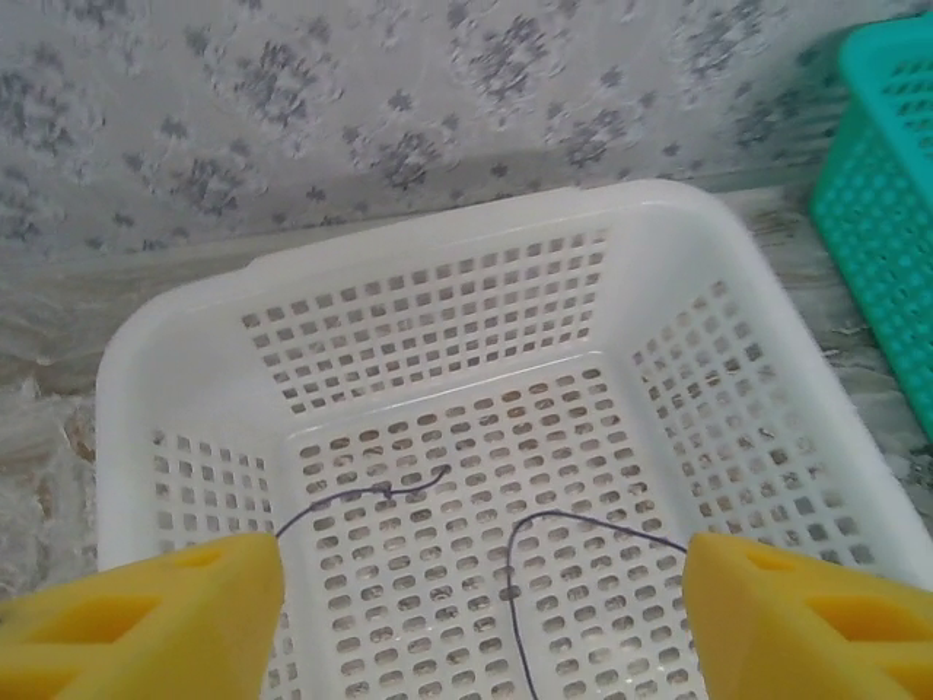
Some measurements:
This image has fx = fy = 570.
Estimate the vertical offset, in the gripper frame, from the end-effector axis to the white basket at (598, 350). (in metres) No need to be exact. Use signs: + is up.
-0.07
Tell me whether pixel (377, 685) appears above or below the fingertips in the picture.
below
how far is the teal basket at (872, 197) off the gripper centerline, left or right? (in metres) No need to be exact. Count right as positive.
0.21
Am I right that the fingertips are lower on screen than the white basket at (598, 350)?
yes
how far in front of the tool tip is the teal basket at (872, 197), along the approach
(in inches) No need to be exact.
9
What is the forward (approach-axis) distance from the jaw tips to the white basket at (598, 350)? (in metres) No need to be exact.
0.22
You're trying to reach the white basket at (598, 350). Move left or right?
right
